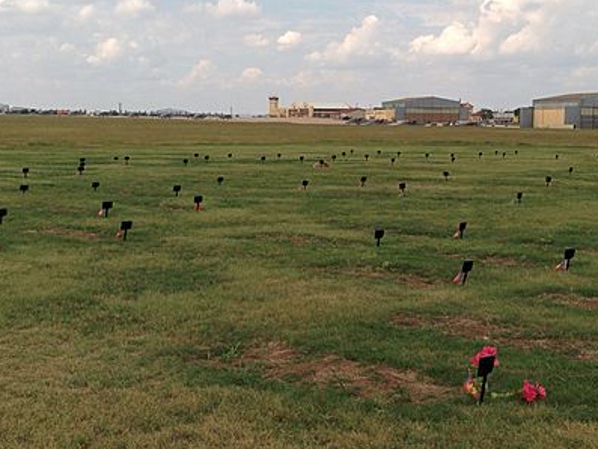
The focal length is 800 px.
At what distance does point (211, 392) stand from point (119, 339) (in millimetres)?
2610

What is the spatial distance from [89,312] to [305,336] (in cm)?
353

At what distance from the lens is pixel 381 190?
3104cm

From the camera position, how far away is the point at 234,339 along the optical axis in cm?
1087

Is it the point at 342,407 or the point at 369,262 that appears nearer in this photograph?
the point at 342,407

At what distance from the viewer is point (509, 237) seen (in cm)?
1966

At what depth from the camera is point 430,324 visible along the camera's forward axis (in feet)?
37.8

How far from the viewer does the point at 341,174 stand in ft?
128

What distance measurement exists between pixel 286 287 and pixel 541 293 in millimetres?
4433

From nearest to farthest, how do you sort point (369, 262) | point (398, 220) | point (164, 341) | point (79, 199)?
1. point (164, 341)
2. point (369, 262)
3. point (398, 220)
4. point (79, 199)

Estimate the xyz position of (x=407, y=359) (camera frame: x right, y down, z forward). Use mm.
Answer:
(1348, 1674, 9770)

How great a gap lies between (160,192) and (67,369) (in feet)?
67.8

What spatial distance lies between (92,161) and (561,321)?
128 feet

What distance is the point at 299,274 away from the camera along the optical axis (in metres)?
15.1

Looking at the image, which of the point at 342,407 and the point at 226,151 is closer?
the point at 342,407

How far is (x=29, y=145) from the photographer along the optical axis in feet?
219

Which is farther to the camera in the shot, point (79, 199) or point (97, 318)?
point (79, 199)

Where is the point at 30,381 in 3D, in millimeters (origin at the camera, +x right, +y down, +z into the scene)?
(-2999, 1776, 9168)

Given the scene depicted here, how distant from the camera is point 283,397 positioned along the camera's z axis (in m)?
8.57

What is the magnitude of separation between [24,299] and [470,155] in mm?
47782

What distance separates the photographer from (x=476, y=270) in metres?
15.5

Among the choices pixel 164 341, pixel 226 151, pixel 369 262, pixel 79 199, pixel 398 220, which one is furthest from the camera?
pixel 226 151

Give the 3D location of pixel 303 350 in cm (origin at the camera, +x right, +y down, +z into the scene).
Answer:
(6, 163, 1032)
